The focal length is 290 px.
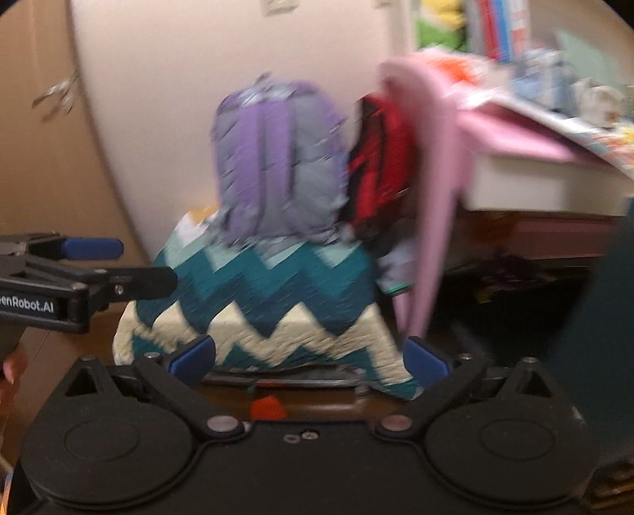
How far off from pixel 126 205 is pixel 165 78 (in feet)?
1.729

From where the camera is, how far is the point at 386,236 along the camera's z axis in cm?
66.6

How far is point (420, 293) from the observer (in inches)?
20.30

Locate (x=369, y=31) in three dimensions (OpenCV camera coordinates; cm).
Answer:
(15.5, -64.0, 58.8)

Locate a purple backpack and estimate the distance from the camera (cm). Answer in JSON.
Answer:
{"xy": [274, 158], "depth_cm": 68.1}

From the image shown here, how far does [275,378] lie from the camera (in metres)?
0.772

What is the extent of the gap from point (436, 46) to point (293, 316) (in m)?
0.673

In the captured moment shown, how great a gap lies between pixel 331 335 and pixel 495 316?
1.050ft

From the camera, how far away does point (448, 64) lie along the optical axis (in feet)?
1.322

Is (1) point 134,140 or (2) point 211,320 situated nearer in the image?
(2) point 211,320

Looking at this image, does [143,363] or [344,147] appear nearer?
[143,363]

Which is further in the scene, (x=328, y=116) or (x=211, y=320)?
(x=328, y=116)

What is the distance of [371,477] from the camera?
4.2 cm

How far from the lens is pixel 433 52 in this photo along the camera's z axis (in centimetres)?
44.1

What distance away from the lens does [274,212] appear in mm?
736

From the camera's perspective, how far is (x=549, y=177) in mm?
269

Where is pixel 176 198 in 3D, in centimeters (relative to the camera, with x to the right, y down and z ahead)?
(-48.8, -25.9, 96.5)

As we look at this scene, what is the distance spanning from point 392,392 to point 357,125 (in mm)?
695

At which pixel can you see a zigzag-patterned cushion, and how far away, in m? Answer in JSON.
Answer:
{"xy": [269, 300], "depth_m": 0.613}
